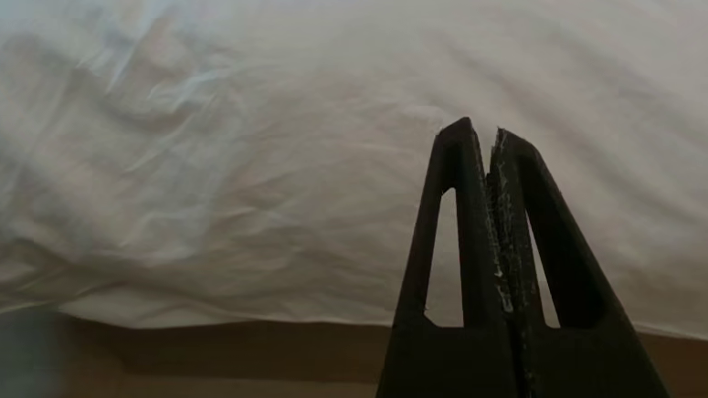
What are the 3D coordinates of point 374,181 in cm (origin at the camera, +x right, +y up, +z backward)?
(1.4, 1.2, -41.0)

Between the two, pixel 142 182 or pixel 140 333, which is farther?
pixel 140 333

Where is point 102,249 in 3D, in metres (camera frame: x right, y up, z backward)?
(-0.179, -0.036, -0.463)

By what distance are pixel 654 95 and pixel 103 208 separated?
1.291 ft

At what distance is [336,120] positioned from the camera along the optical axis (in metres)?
0.406

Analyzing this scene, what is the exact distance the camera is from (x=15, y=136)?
1.442 feet

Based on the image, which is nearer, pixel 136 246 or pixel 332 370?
pixel 136 246

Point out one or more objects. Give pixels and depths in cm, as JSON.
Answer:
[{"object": "bed", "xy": [322, 208], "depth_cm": 42.3}]

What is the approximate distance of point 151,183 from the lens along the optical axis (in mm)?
449

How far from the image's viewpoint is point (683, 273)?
0.396 m

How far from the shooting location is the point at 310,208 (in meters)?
0.425

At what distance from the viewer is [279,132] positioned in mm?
414

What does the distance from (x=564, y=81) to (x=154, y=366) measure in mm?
725

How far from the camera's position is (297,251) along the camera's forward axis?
45.0 centimetres

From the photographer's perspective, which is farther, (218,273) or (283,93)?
(218,273)

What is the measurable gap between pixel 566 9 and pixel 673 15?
7.9 cm

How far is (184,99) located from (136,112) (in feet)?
0.120

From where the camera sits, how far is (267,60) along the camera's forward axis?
41.0 centimetres
